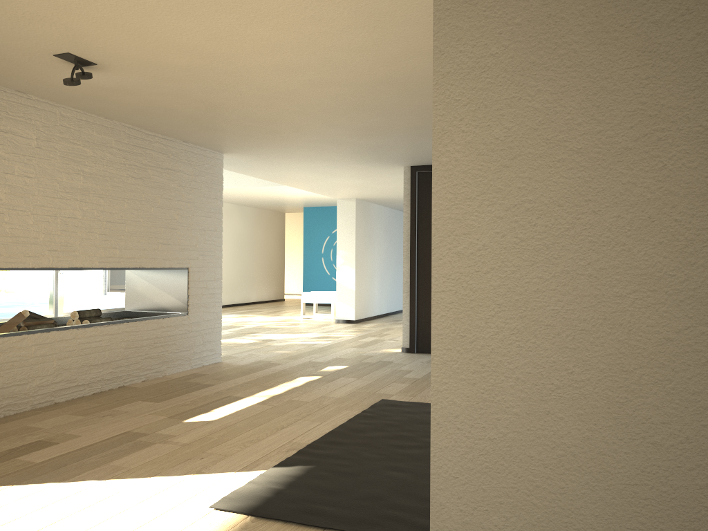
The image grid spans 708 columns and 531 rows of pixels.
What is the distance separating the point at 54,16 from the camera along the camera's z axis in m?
2.58

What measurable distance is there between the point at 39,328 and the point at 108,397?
0.66 m

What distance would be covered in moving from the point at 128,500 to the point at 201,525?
401mm

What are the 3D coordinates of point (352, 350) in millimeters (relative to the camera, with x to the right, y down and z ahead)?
(-11, 994, 6530)

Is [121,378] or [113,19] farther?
[121,378]

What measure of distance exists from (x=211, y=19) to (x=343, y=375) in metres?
3.23

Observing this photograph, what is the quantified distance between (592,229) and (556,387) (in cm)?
32

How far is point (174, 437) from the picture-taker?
3234 millimetres

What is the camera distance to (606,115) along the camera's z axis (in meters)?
1.20

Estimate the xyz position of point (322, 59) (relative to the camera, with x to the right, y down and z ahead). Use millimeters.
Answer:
(-159, -1001, 3103)

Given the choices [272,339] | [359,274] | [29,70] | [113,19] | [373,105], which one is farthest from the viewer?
[359,274]

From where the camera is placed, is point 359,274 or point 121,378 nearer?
point 121,378

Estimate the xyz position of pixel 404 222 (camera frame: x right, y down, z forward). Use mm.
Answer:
(533, -370, 6428)

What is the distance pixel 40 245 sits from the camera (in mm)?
3863

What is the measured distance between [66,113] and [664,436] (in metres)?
4.03

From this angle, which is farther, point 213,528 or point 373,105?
point 373,105

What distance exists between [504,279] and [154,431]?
105 inches

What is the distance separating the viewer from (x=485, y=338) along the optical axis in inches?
50.2

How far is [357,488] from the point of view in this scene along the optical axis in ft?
8.13

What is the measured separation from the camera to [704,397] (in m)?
1.13

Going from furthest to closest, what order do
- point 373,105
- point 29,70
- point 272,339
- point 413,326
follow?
point 272,339 → point 413,326 → point 373,105 → point 29,70

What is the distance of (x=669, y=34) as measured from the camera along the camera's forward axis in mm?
1158

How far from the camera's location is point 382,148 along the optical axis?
5.47 m
